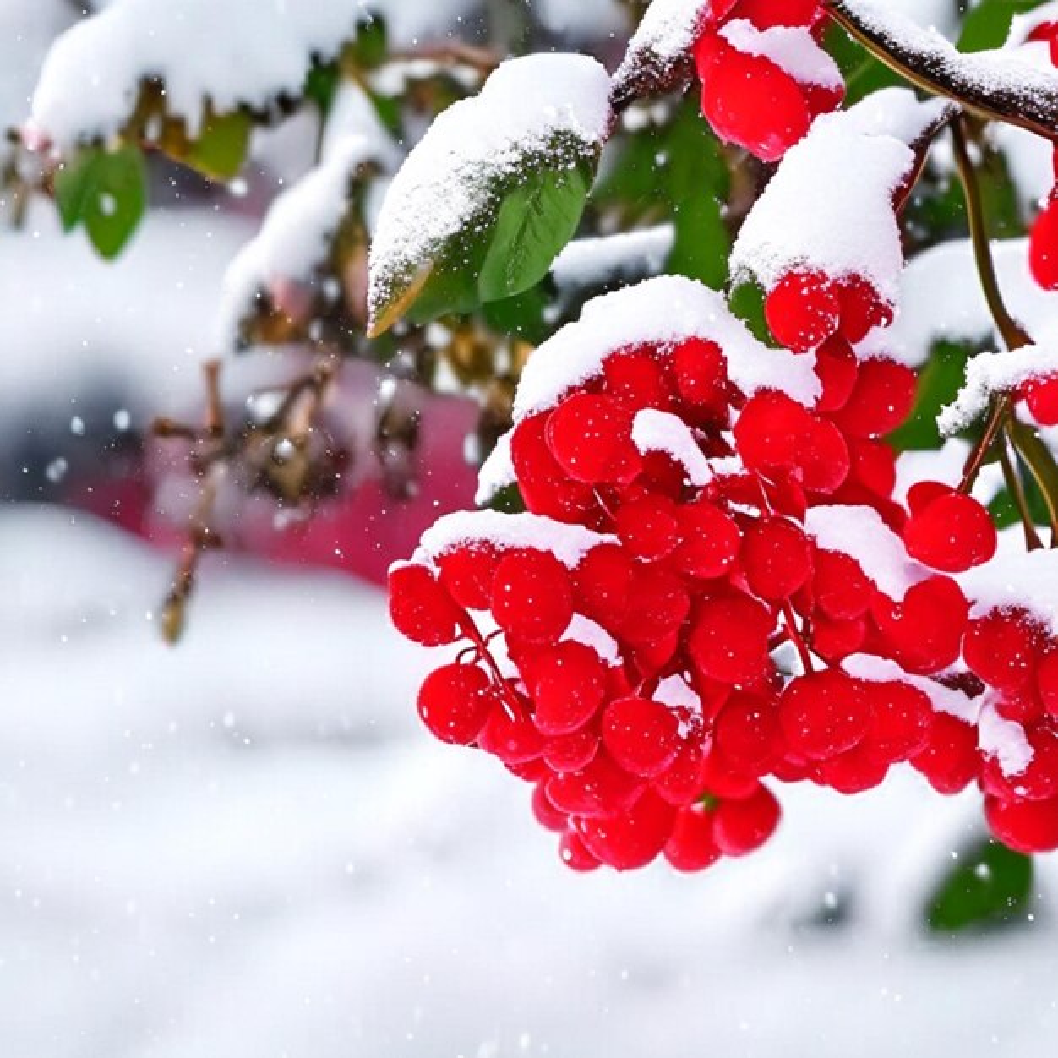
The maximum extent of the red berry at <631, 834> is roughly 0.010 meters.
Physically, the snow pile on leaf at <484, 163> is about 0.033 meters in length.
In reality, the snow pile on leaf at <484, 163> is 0.016 meters wide.
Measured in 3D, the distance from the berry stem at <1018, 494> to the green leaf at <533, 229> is 0.062 meters.
